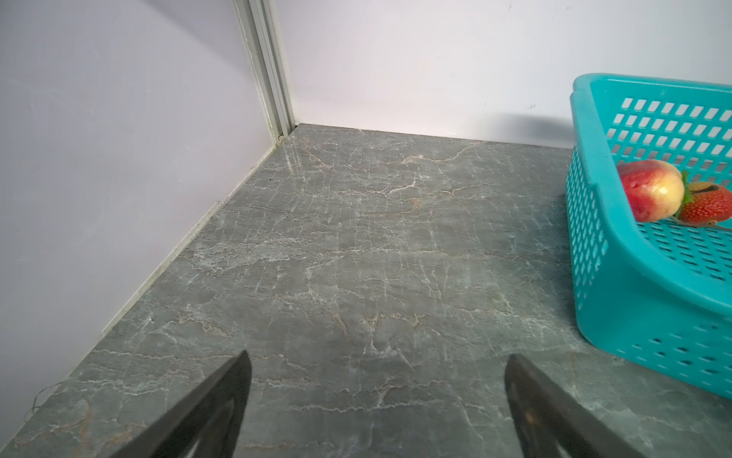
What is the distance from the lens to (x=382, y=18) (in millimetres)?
350

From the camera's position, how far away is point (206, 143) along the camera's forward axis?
30.7 cm

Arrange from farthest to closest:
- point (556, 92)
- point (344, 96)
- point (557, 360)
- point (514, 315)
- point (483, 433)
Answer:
point (344, 96), point (556, 92), point (514, 315), point (557, 360), point (483, 433)

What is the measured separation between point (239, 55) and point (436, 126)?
302 mm

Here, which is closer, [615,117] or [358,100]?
[615,117]

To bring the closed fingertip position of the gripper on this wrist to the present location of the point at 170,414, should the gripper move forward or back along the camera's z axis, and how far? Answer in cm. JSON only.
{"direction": "back", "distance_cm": 2.8}

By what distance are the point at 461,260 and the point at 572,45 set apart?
0.30 metres

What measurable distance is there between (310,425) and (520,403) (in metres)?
0.13

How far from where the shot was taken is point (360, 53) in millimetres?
381

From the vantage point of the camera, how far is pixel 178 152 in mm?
275

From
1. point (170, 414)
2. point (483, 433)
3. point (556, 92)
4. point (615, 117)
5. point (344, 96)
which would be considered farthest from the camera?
point (344, 96)

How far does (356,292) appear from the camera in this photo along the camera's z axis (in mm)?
223

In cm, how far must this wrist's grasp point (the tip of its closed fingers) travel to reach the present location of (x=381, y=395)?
9.4

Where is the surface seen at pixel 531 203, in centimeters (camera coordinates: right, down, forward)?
(18.0, -2.3, 28.8)

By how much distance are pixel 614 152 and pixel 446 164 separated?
176 millimetres

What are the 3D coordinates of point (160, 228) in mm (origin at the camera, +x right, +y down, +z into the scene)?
(-210, 3, 257)

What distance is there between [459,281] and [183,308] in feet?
0.78

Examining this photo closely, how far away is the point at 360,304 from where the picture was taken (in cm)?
21.5

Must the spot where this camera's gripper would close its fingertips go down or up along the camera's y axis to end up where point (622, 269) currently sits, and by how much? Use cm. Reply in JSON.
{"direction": "up", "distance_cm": 2.9}

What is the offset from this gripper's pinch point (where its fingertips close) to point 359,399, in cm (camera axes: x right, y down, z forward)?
(-0.7, 5.6, 7.5)

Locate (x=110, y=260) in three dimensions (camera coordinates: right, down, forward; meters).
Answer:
(-0.221, 0.028, 0.219)

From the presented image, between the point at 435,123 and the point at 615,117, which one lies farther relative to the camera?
the point at 435,123

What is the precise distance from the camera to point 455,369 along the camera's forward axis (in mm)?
179

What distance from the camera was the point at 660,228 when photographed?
0.836 ft

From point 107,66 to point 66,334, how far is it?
0.654ft

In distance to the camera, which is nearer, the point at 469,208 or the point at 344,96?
the point at 469,208

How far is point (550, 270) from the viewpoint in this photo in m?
0.23
